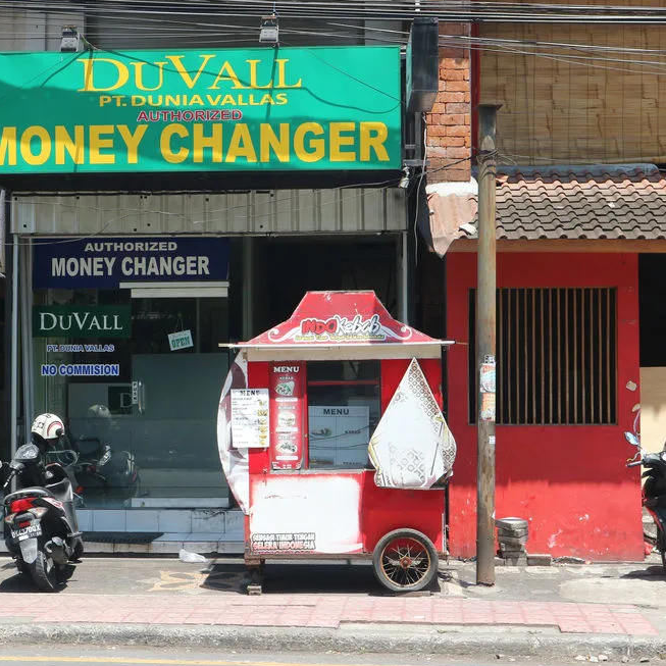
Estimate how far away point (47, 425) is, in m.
10.031
